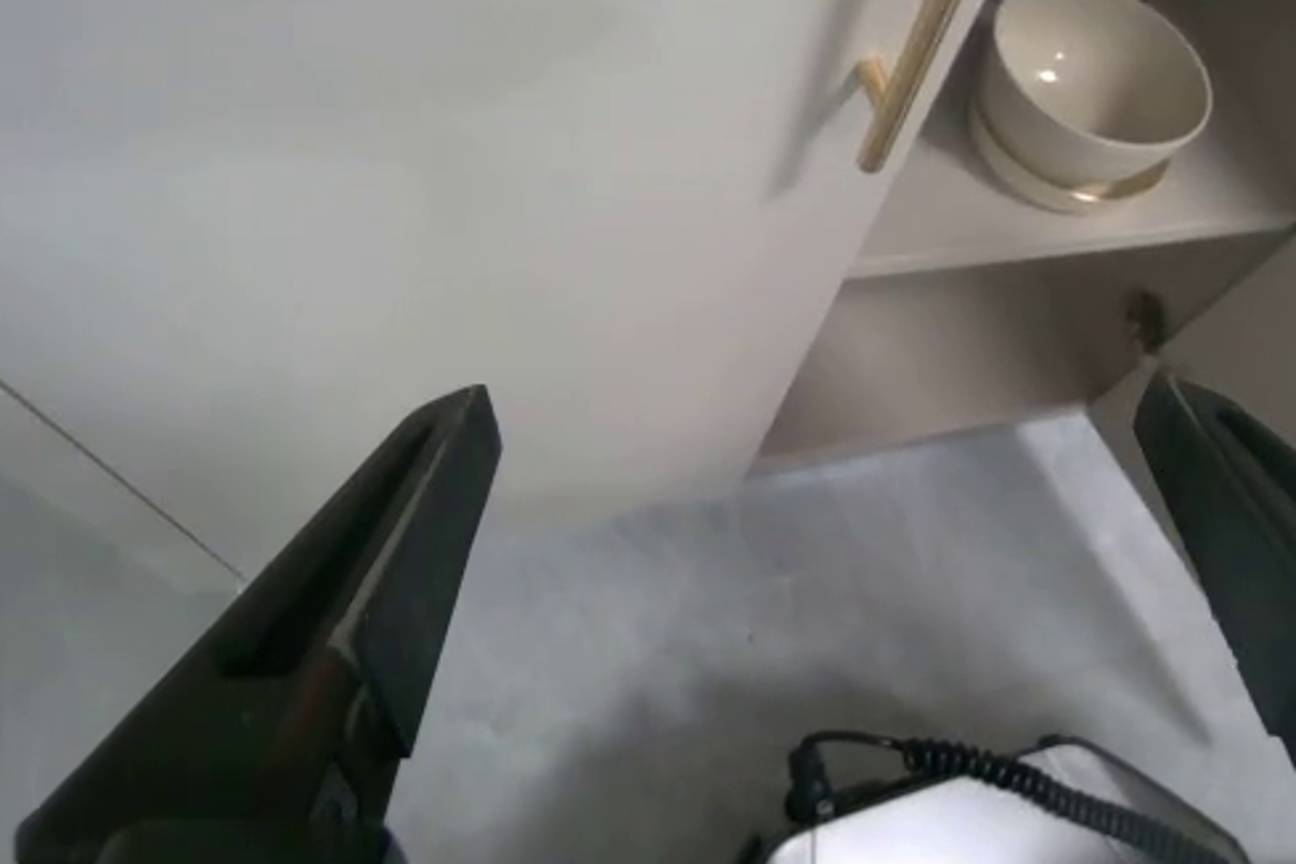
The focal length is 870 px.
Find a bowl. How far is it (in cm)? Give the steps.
Position in the image: (1095, 78)
Opposite edges: (985, 59), (1207, 119)
Apparent size = √((1207 − 985)² + (119 − 59)²) = 230 px
Physical size ≈ 15.1 cm
Depth = focal length × physical size ÷ apparent size = 870 × 15.1 ÷ 230 = 57.1 cm
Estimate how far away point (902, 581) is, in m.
0.898
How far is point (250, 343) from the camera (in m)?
0.383
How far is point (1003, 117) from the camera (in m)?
0.547
